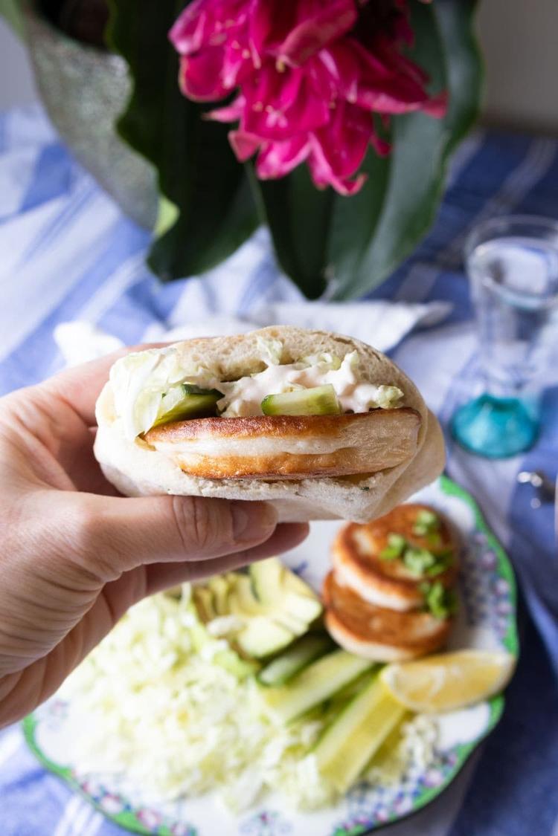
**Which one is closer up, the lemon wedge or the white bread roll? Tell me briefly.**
Closer: the white bread roll

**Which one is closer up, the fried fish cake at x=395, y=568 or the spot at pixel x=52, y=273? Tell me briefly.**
Closer: the fried fish cake at x=395, y=568

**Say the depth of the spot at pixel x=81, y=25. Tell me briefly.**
Maybe 76.4 cm.

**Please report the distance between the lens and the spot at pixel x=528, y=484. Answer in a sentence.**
The camera is 70.4 cm from the spot at pixel x=528, y=484.

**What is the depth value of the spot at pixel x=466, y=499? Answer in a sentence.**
That's 68.2 cm.

